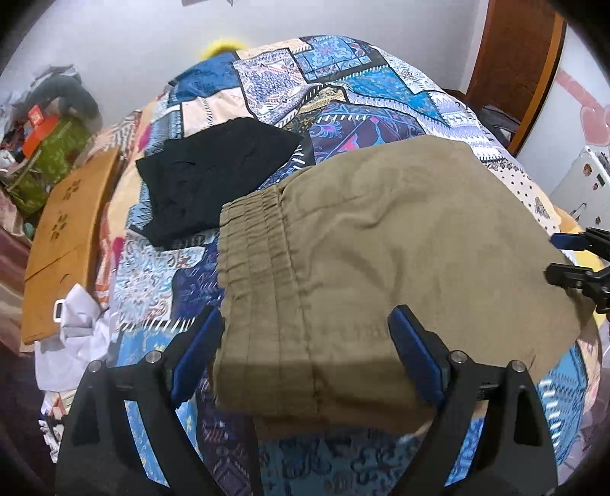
Given the khaki pants at 381,244 and the patchwork bedspread at 343,76, return the one farther from the camera. The patchwork bedspread
What's the distance between the patchwork bedspread at 343,76 and the khaki pants at 381,244? 57.9 centimeters
Which lies at a shorter distance from the camera: the gathered elastic waistband at 255,244 or the black garment at 214,168? The gathered elastic waistband
From where the camera stands, is point 370,56 or point 292,272 closer? Point 292,272
So how far away from us is point 355,52 in this picture? 48.5 centimeters
Distance from camera: which is greater, point 156,142 or point 174,226? Point 156,142
In this picture, how far from the camera is point 211,133? 40.7 centimeters
Between the gathered elastic waistband at 255,244 and point 174,226, what's the distance? 18.8 centimeters
